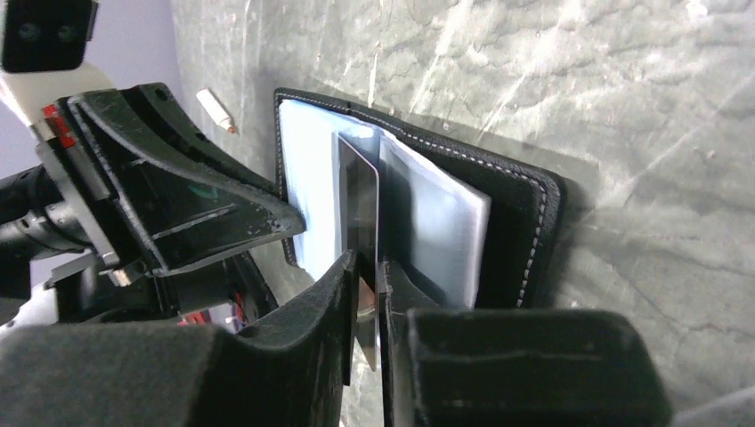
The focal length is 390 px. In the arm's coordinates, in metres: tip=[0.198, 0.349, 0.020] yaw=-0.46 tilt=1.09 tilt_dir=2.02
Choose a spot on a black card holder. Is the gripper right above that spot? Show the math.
Black card holder: pixel (525, 189)
Going straight down, the gripper lands at: (374, 258)
Error right in the picture ≈ 0.061 m
Error up in the picture ≈ 0.039 m
Picture right, in the arm's axes = (cos(yaw), sin(yaw)) = (cos(-0.46), sin(-0.46)) = (0.896, -0.444)
Picture up, in the arm's axes = (-sin(yaw), cos(yaw)) = (0.444, 0.896)
Move = error right * picture right + error up * picture up = 0.061 * (0.896, -0.444) + 0.039 * (0.444, 0.896) = (0.072, 0.008) m
New position = tip + move = (0.198, 0.349) + (0.072, 0.008) = (0.270, 0.357) m
Length of the move = sqrt(0.072^2 + 0.008^2) = 0.072 m
Lined up (within 0.02 m)? 0.072 >= 0.02, so no
